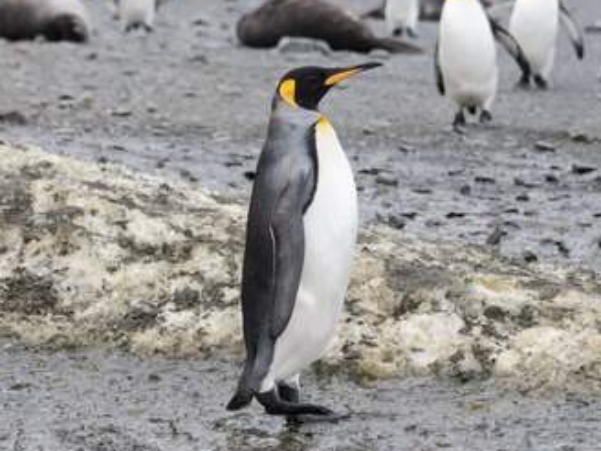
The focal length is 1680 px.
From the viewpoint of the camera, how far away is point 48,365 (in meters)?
4.67

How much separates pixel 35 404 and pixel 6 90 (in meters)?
6.30

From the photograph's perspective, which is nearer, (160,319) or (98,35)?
(160,319)

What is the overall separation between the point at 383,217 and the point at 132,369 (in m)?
2.36

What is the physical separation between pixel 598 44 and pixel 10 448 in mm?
10984

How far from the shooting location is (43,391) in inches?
175

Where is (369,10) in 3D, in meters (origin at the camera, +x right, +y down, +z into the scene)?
(0.79, -2.48, 19.34)

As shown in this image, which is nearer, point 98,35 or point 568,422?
point 568,422

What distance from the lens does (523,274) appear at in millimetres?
5027

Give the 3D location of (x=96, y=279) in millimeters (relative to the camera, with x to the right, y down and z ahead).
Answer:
(-603, 159, 4984)

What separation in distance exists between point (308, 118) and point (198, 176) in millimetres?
3702

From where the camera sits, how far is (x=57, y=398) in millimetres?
4385

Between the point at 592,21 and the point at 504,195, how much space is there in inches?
388

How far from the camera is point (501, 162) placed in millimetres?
8507

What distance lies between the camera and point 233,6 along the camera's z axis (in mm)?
20104

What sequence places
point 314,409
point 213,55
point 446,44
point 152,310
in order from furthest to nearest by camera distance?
point 213,55 > point 446,44 > point 152,310 > point 314,409

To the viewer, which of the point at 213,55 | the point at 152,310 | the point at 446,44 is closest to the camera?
the point at 152,310

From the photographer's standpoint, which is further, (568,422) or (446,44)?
(446,44)

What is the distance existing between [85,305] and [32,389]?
0.51 m

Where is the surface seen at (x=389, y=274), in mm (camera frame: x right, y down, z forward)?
(258, 141, 4883)

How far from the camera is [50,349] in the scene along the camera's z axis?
4815 millimetres

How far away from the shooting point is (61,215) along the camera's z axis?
5165mm

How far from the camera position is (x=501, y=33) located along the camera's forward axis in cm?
1023
